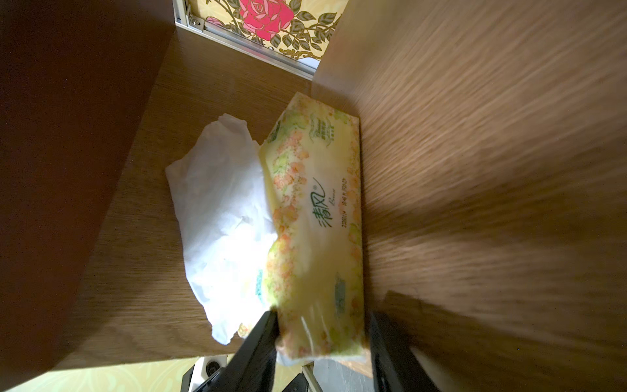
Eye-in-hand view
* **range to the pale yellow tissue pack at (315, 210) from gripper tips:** 4.7 cm
